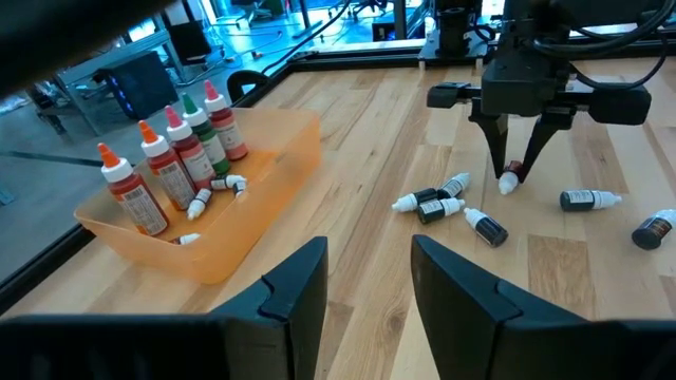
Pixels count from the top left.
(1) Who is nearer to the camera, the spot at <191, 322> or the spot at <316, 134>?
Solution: the spot at <191, 322>
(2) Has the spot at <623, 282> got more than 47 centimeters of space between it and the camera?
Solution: no
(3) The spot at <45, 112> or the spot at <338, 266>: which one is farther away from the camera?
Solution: the spot at <45, 112>
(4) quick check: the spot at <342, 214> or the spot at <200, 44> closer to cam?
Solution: the spot at <342, 214>
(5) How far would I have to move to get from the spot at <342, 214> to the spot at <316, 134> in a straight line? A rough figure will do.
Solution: 13 centimeters
